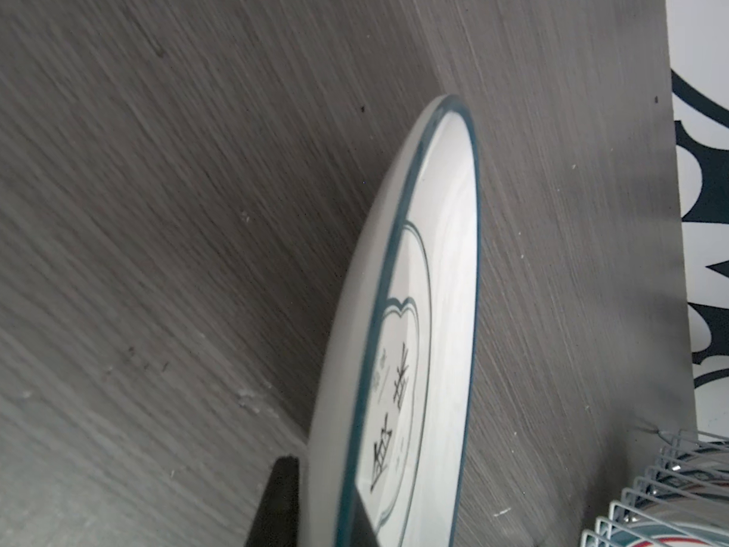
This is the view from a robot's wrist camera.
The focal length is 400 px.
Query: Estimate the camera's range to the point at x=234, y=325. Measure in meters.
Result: 0.141
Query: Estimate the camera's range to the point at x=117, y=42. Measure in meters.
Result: 0.101
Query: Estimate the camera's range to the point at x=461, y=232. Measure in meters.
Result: 0.188
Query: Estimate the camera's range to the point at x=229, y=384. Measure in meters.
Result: 0.144
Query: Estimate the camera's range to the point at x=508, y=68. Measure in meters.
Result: 0.223
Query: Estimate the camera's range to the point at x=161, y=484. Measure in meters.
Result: 0.133
